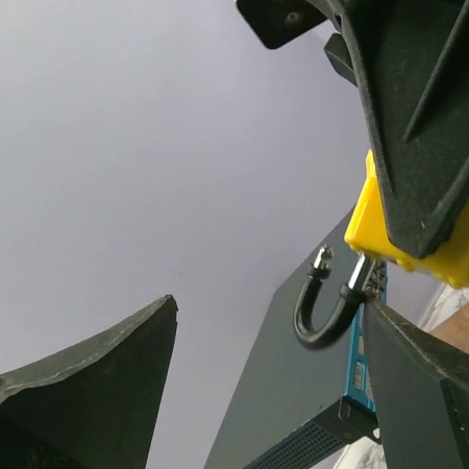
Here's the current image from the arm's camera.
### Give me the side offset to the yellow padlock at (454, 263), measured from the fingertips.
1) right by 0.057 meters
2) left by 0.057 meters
1

